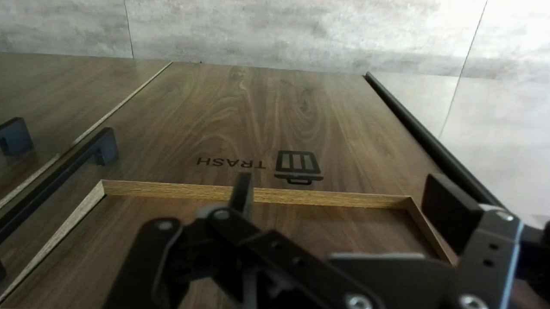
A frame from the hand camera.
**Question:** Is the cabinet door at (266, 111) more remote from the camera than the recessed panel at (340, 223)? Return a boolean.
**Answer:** true

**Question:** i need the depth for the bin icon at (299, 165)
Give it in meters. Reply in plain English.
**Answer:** The camera is 0.392 m from the bin icon at (299, 165).

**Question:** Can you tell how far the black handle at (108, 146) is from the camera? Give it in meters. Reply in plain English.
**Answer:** Depth: 0.370 m.

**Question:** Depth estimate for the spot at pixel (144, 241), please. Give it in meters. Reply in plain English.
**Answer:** About 0.100 m from the camera.

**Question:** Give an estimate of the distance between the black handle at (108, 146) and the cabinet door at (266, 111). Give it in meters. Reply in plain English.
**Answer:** About 0.252 m, straight-line.

